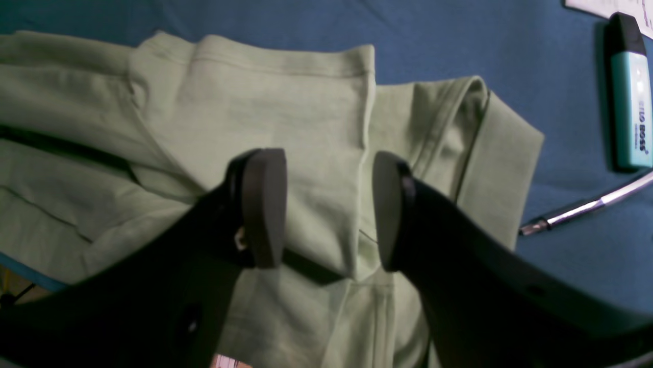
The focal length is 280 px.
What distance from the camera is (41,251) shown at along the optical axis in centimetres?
20.8

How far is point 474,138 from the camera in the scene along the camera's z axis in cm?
17.3

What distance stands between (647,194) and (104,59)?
391 millimetres

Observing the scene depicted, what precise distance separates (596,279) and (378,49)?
210 millimetres

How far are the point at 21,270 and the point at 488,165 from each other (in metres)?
0.339

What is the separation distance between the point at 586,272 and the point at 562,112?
10.6 cm

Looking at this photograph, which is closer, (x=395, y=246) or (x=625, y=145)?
(x=395, y=246)

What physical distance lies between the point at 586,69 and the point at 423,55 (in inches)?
4.38

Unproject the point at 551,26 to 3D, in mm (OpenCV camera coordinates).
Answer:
(154, -108, 191)

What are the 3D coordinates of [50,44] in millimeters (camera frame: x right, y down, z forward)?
(-217, -109, 214)

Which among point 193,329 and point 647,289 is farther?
point 647,289

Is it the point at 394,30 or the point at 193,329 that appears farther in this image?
the point at 394,30

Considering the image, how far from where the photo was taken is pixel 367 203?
0.578ft

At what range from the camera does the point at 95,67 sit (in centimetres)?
20.7

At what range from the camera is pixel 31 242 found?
0.210m

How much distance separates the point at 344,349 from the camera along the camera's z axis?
0.576 feet

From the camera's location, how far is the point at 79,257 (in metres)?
0.204

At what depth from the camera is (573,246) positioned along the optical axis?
0.596ft

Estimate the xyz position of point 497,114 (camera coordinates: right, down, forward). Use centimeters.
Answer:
(10.3, -4.2, 17.0)

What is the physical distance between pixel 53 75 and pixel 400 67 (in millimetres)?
262

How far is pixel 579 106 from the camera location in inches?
7.34
